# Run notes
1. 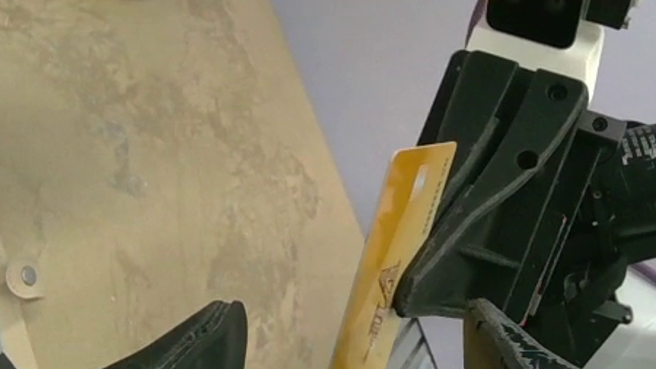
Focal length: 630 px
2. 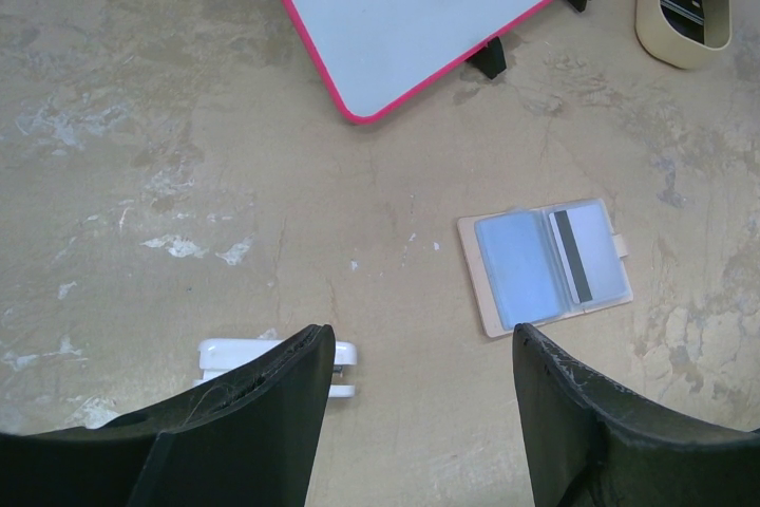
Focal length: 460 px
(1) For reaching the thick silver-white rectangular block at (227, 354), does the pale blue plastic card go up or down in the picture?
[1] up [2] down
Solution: 2
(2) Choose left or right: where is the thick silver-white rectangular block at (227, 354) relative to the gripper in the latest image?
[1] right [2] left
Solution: 2
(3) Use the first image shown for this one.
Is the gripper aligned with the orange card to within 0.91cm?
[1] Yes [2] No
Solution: 2
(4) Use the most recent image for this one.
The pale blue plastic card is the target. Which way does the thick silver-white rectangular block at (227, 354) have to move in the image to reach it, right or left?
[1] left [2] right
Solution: 2
